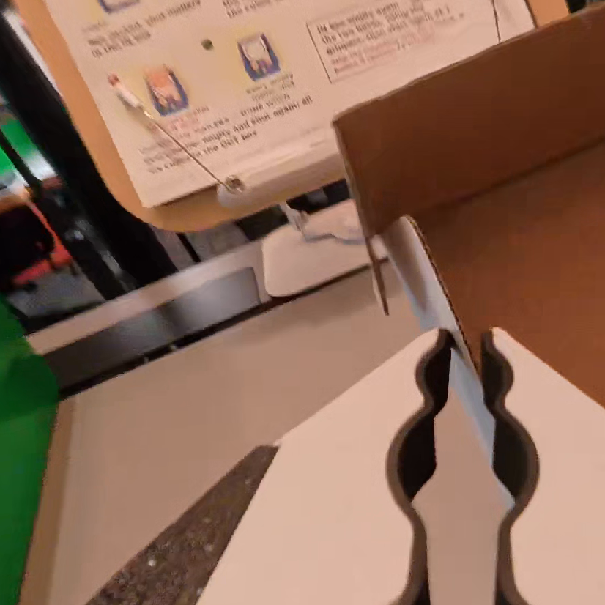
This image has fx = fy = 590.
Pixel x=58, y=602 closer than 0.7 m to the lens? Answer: Yep
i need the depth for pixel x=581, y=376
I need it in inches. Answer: 6.6 in, roughly.
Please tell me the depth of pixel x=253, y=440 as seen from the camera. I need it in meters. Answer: About 0.360 m.
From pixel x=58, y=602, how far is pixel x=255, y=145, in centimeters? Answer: About 29.5 cm.
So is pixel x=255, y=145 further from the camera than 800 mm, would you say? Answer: Nope
